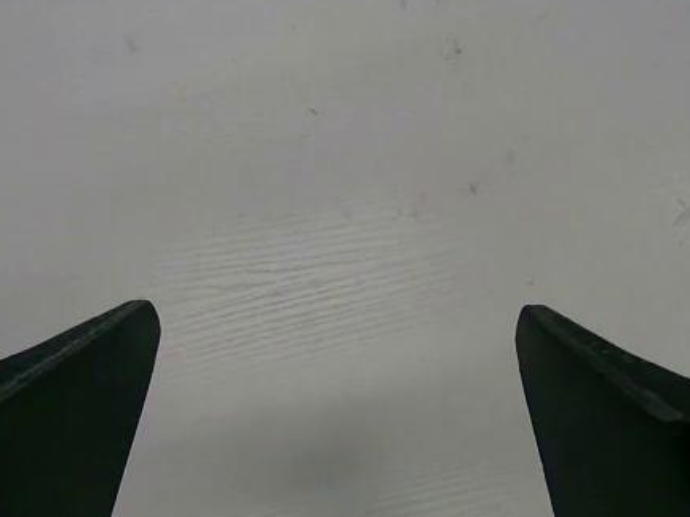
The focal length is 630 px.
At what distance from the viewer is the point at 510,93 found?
367mm

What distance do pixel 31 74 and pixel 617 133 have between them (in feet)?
1.13

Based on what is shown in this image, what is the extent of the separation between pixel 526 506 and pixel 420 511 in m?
0.06

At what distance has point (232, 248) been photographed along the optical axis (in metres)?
0.35

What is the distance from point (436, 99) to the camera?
36.5 centimetres

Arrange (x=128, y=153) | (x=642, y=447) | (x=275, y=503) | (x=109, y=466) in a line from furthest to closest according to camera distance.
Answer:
(x=128, y=153) > (x=275, y=503) > (x=109, y=466) > (x=642, y=447)

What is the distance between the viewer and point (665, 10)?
1.248 ft

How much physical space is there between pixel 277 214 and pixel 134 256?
81 millimetres

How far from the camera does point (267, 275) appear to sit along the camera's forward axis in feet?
1.13

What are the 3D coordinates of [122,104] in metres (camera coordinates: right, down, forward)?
(-0.127, -0.088, 0.356)

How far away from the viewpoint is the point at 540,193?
358 millimetres

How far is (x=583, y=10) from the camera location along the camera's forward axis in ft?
1.24

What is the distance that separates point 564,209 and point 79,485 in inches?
12.16

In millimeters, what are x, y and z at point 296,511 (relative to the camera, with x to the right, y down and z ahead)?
(-25, 131, 326)

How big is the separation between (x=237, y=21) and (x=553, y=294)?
243mm

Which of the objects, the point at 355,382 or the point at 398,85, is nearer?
the point at 355,382

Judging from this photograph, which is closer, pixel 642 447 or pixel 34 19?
pixel 642 447

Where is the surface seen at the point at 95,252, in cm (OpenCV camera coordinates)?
(-13.6, -0.3, 34.3)

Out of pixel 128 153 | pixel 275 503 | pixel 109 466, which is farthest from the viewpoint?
pixel 128 153

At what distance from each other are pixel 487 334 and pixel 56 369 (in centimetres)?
27.3

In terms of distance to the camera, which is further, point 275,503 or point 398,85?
point 398,85

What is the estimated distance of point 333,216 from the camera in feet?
1.15

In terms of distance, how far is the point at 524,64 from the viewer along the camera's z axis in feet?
1.22
